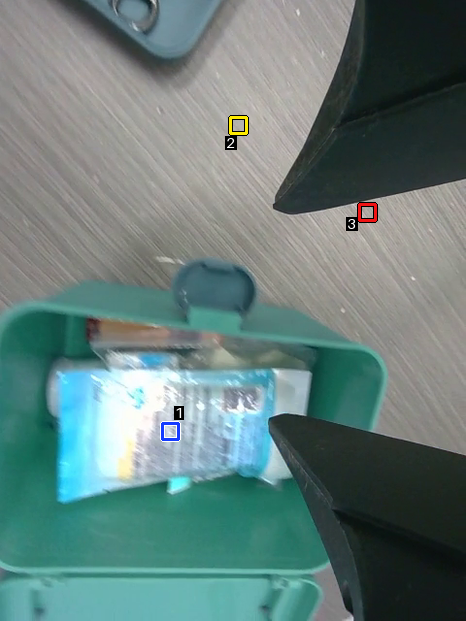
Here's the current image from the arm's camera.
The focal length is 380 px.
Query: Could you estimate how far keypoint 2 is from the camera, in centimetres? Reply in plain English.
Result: I'd say 29.9 centimeters.
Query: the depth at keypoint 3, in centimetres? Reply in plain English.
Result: That's 33.0 centimeters.
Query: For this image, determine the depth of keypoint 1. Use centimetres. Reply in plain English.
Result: 26.6 centimeters or so.
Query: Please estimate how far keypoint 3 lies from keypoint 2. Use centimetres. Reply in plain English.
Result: Estimated: 13.1 centimeters.
